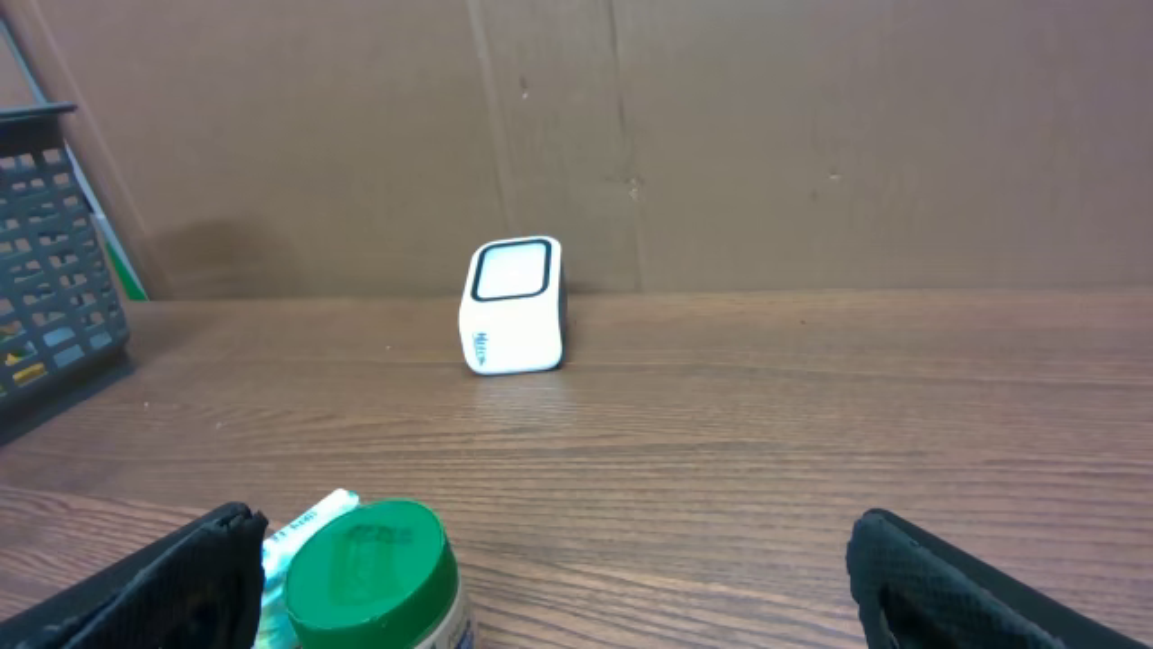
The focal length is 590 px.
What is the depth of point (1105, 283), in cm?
51.1
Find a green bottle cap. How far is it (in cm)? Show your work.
Location: (370, 583)
Endpoints: (289, 575), (456, 575)
Span in the image = 456 - 289 = 167 px
Physical span: about 6.6 cm
Distance = focal length * physical span / span in the image = 590 * 6.6 / 167 = 23.3 cm
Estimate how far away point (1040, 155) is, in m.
0.484
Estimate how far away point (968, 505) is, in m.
0.319
